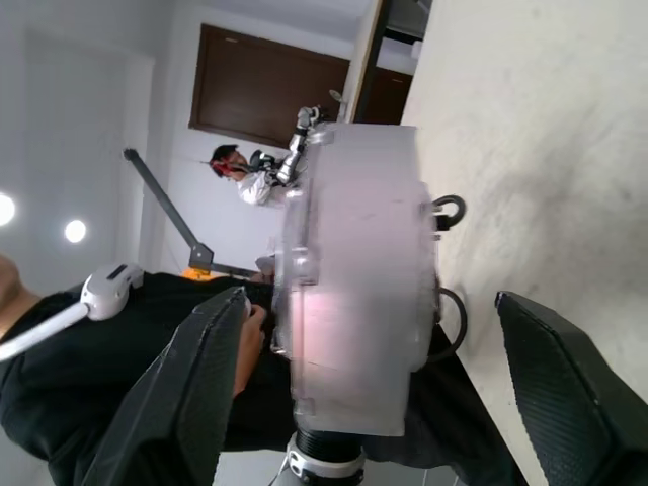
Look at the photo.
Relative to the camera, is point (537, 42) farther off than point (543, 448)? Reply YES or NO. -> YES
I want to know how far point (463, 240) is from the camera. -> 0.313 m
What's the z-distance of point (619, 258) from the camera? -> 0.166 m
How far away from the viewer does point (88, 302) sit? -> 0.702 m
